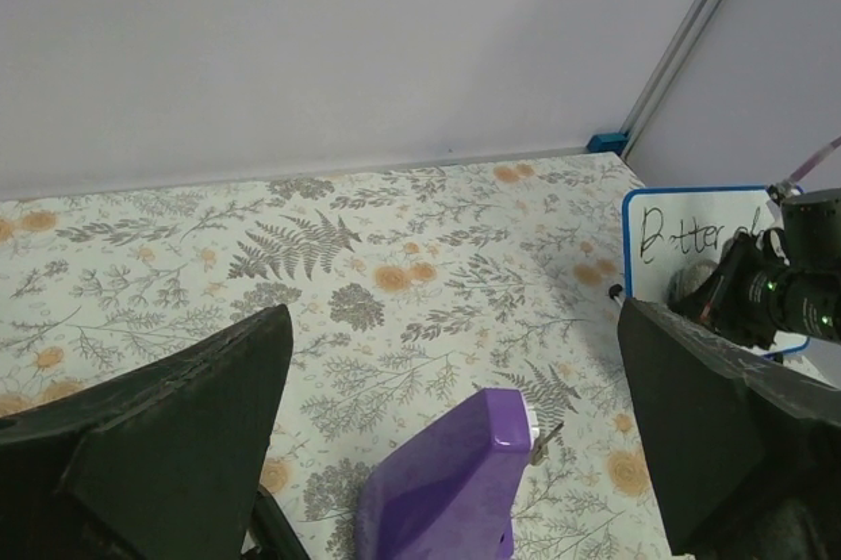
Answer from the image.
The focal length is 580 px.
Looking at this frame, should the TCP go left to align with the purple holder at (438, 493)?

yes

Advance the TCP 4.1 centimeters along its approach direction: would it remain short of the purple holder?

no

